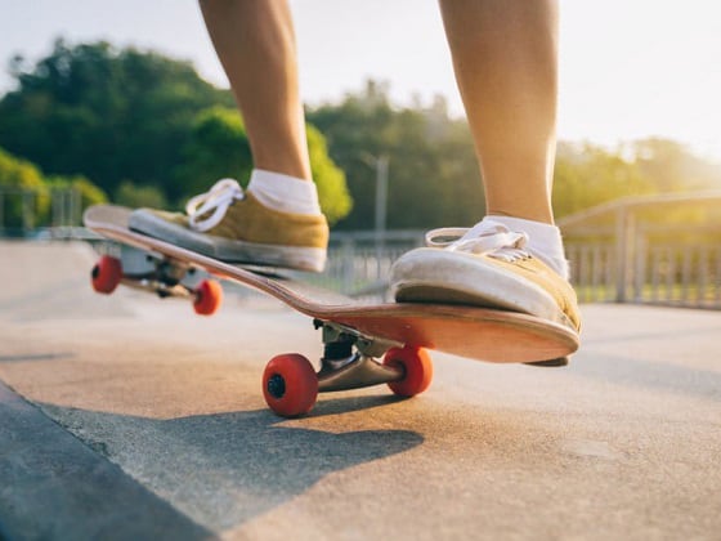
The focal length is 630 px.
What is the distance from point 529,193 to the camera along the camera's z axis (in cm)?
119

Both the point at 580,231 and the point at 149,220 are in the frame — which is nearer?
the point at 149,220

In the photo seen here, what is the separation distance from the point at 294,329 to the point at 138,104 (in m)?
52.8

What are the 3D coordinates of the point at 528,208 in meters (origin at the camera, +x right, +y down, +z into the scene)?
(0.31, -0.12, 1.19)

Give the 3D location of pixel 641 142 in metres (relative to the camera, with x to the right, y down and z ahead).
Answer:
(8.08, -3.69, 18.58)

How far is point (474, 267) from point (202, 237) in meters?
1.00

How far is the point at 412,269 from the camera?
95 cm

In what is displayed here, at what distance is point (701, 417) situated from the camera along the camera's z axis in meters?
1.28

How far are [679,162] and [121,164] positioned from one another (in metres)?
38.9

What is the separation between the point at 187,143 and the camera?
47.9m

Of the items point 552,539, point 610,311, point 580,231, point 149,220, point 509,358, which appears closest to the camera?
point 552,539

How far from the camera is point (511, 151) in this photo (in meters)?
1.18

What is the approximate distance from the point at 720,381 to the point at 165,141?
50.6 meters

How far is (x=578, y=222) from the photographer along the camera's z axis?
6.08 metres

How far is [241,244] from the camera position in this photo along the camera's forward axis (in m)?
1.75

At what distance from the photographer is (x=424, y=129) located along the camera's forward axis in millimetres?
48115

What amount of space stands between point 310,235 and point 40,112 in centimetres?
5254

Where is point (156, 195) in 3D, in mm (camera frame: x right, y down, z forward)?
(-13711, -5059, 42148)

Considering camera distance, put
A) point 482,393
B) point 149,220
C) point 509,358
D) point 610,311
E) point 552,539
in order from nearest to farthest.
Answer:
point 552,539 < point 509,358 < point 482,393 < point 149,220 < point 610,311

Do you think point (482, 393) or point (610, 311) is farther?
point (610, 311)

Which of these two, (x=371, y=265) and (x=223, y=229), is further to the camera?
(x=371, y=265)

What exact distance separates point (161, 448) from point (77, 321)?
2809 millimetres

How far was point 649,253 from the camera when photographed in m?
7.07
